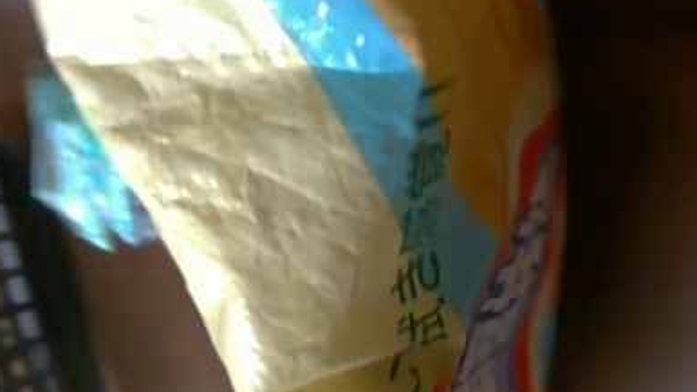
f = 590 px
(1) Relative to the camera, is point 690,114 nearer than point 62,244?
Solution: Yes.
(2) Relative to the camera, is point 566,353 nearer than point 692,320?
Solution: No.
(3) Relative to the camera, is point 114,279 nearer than point 114,174?
Solution: No.
(4) Find the depth of point 631,233. Tell me briefly.
Solution: By my estimate, point 631,233 is 13.2 centimeters from the camera.
(5) Using depth, how far is point 692,320 from point 631,233? Answer in a sentence.
Solution: The real-world distance between point 692,320 and point 631,233 is approximately 2.3 centimeters.
(6) how far point 566,353 from point 114,174
Tell me briefly.
Solution: The straight-line distance between point 566,353 and point 114,174 is 27.2 centimeters.
